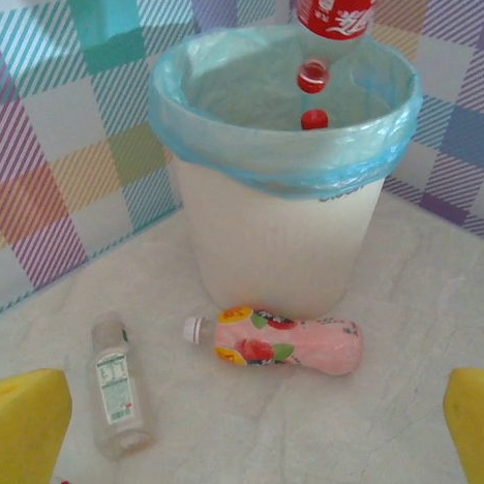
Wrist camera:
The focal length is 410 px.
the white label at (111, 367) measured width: 2.9 cm
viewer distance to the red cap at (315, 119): 43.9 cm
